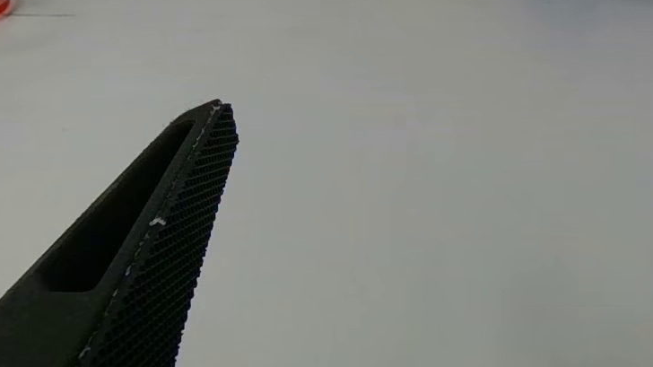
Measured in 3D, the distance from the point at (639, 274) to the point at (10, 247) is 29.0cm.
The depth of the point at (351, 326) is 24.7cm.
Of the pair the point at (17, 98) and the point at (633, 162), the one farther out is the point at (17, 98).
